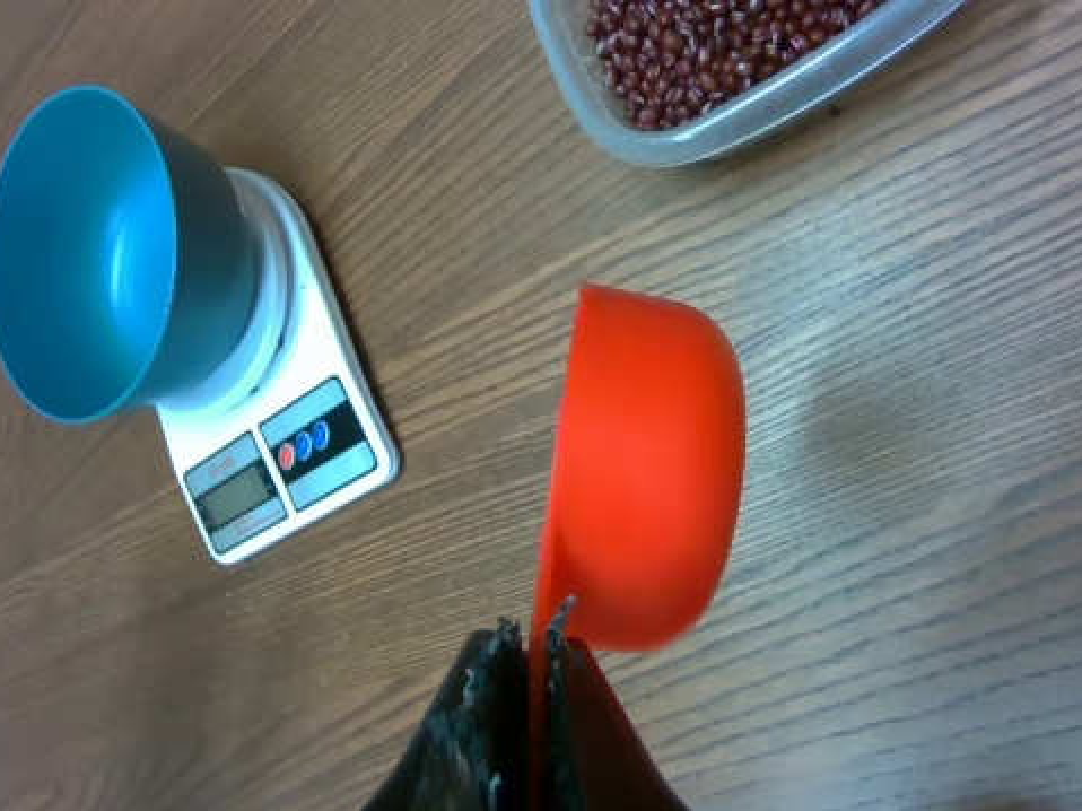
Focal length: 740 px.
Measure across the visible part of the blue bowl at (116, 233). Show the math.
True size: about 16.0 cm
Opposite edges: (63, 90), (154, 400)
Apparent size = sqrt((154 - 63)^2 + (400 - 90)^2) = 323 px
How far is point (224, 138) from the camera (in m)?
0.461
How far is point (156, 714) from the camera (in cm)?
49.4
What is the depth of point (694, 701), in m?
0.321
